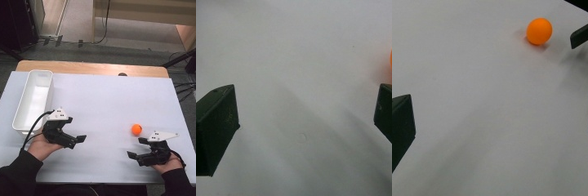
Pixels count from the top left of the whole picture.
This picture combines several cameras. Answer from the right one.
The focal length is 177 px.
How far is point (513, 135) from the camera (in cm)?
18.8
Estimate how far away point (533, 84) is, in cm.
23.9
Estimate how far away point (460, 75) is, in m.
0.22
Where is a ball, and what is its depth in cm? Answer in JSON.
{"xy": [539, 30], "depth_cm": 26.8}
